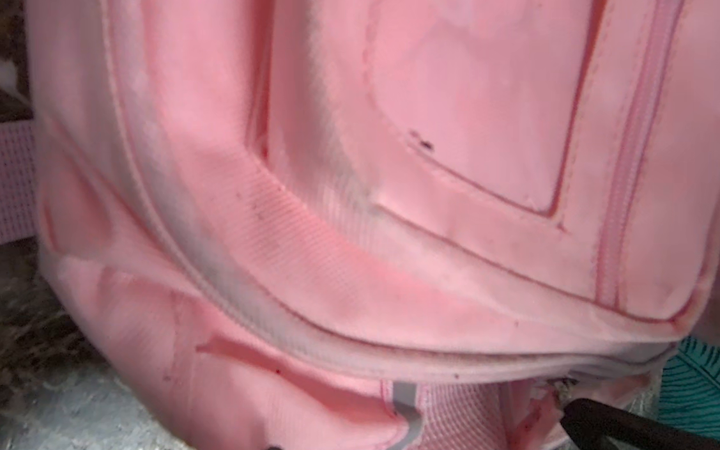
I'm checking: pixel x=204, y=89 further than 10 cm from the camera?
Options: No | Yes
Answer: No
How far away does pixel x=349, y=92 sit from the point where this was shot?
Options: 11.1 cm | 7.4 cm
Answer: 7.4 cm
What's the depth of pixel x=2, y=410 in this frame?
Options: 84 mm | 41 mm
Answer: 84 mm
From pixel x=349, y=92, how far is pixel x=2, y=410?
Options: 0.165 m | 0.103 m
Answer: 0.103 m
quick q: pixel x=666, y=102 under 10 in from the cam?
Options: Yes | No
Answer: Yes
